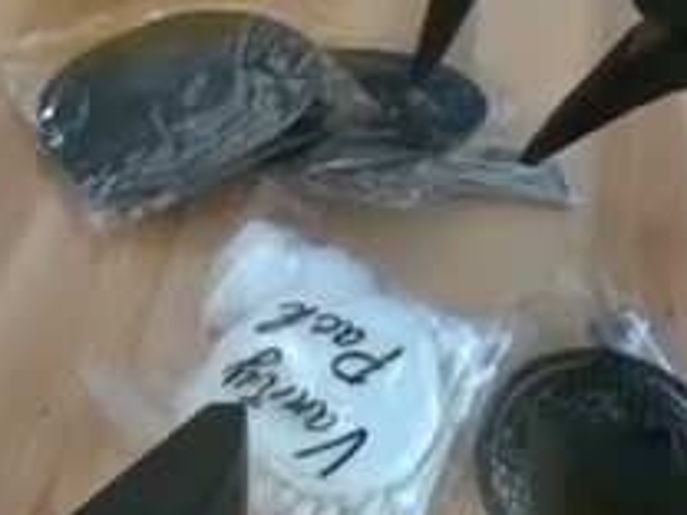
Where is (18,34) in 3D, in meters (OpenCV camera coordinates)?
(-0.118, -0.081, 0.383)

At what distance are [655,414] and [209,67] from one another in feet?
0.59

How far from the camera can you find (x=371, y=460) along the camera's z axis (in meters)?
0.28

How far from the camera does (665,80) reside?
297mm

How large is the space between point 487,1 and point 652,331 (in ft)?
0.59

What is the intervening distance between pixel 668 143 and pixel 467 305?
0.434 ft

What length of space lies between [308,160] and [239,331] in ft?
0.25

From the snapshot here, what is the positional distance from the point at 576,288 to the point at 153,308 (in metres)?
0.14

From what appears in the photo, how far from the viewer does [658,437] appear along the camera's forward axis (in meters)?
0.31

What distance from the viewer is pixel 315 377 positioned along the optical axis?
0.28 metres

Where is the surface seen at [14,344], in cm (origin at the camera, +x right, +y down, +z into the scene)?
(-9.3, 2.5, 29.9)

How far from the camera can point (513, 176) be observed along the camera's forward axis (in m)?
0.39

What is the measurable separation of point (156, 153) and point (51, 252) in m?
0.05

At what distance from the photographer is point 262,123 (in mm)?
344

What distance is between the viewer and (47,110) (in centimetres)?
35.1

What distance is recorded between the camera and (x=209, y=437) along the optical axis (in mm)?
94

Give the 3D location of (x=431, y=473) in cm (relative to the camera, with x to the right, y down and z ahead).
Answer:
(2.3, 5.8, 28.7)

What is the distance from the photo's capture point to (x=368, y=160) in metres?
0.35
